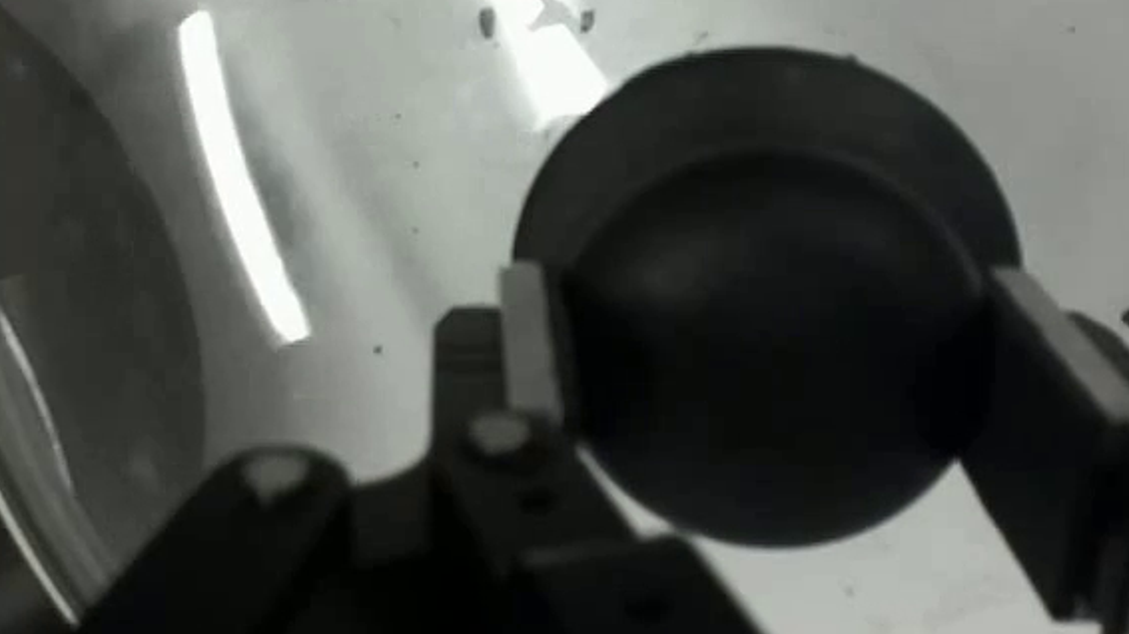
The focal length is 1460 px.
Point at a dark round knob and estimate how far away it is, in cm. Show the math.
Pixel: (764, 220)
Edges: (700, 56), (865, 525)
Size in pixels = sqrt((865 - 700)^2 + (525 - 56)^2) = 497 px
Actual size ≈ 5.8 cm
Depth = focal length * actual size / size in pixels = 1460 * 5.8 / 497 = 17.0 cm
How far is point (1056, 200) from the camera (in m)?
0.332
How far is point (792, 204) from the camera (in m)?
0.157
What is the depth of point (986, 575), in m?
0.360
